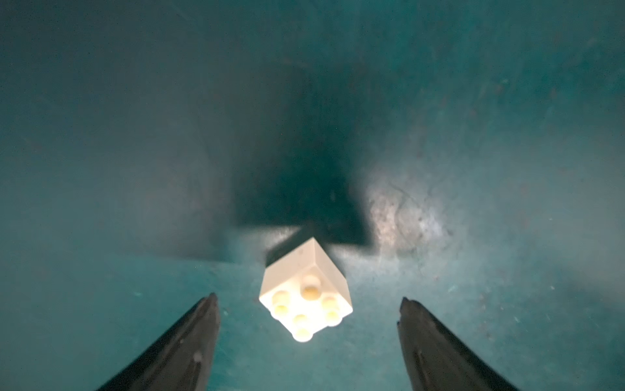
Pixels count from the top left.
- Estimate how far from the lens the surface at (269,356) is.
1. 0.029 m 2. 0.048 m 3. 0.081 m 4. 0.137 m
- 4.
- please estimate depth for the glossy white brick at (304,287)
1. 0.045 m 2. 0.022 m 3. 0.094 m 4. 0.011 m
- 3.
- Where along the depth axis is the surface at (285,367), counting from the camera?
1. 0.285 m 2. 0.140 m
- 2.
- Along the viewing direction, how far away is the surface at (333,190)?
1. 0.028 m 2. 0.053 m 3. 0.102 m
- 3.
- Is the gap between the camera and the surface at (103,165) smaller than 0.05 m?
1. Yes 2. No
- 2.
